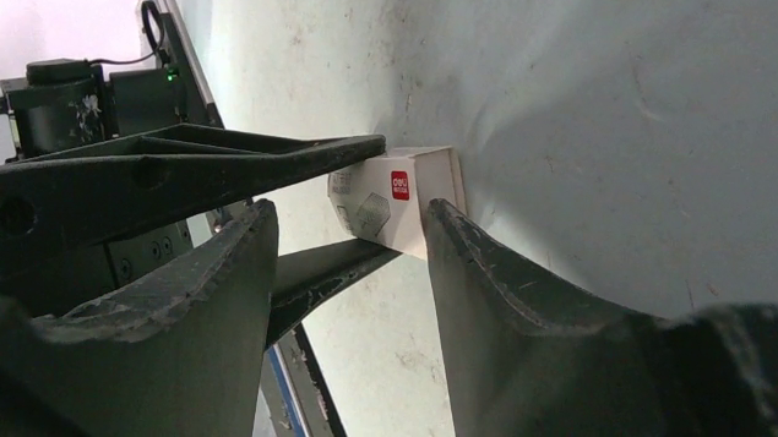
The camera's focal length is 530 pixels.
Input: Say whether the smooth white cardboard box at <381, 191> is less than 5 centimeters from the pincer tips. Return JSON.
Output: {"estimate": true}
